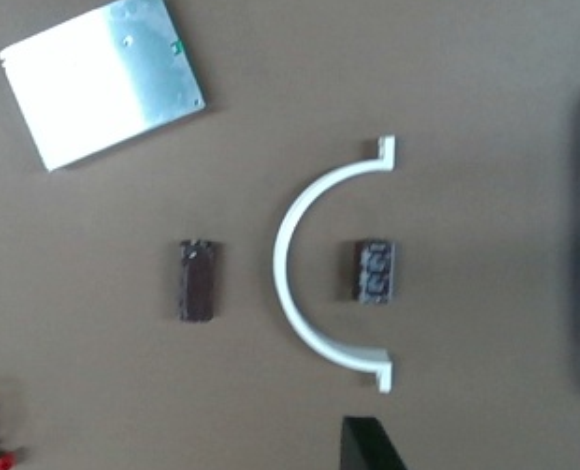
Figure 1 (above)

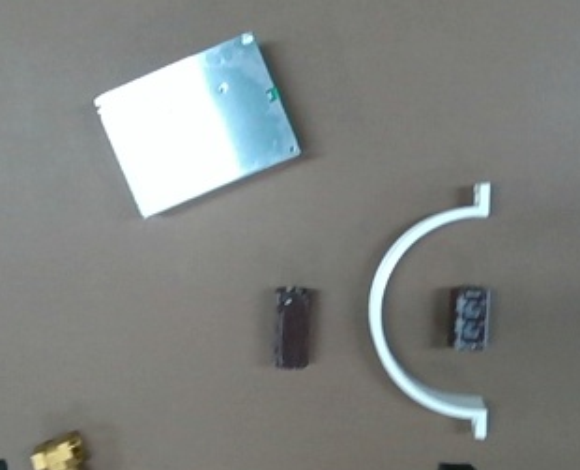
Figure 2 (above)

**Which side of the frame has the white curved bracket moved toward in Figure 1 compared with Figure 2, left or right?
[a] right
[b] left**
b

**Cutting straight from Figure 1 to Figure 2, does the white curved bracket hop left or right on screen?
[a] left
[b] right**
b

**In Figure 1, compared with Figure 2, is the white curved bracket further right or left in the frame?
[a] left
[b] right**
a

